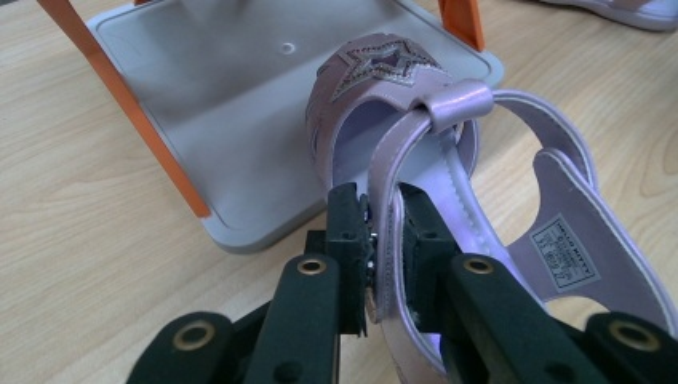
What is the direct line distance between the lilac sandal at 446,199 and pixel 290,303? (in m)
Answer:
~0.088 m
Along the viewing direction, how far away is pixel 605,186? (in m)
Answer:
~0.220 m
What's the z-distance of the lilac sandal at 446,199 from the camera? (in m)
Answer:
~0.131 m
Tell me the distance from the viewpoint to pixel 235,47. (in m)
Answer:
~0.274 m
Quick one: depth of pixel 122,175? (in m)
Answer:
~0.221 m
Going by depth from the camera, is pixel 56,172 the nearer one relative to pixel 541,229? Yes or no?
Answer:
No
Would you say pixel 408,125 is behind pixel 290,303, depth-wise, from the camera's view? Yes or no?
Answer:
Yes
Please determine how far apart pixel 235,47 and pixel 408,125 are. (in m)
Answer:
~0.235 m
